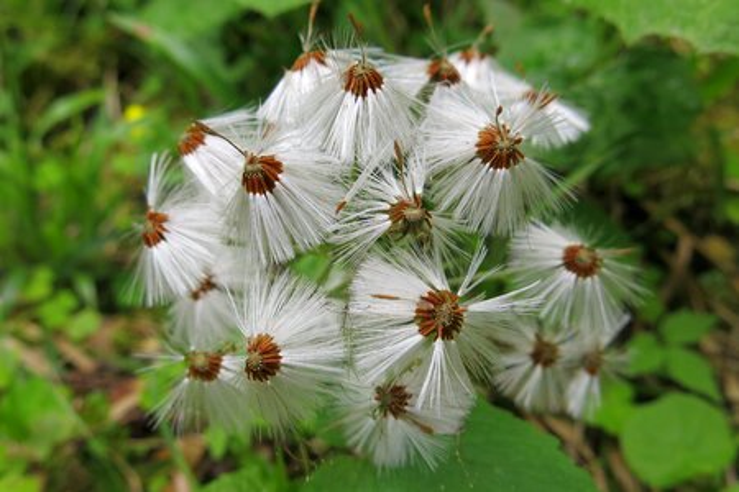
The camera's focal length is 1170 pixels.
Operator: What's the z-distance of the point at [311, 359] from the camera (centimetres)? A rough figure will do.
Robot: About 19 cm
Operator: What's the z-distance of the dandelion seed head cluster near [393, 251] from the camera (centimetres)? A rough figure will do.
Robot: About 19 cm
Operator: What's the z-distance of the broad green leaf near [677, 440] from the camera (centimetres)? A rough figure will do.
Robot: About 25 cm
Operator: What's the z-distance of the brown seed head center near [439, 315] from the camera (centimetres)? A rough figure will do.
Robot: About 18 cm
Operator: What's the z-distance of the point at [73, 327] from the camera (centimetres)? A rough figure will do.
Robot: About 31 cm
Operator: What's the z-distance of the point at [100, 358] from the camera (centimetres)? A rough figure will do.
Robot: About 31 cm
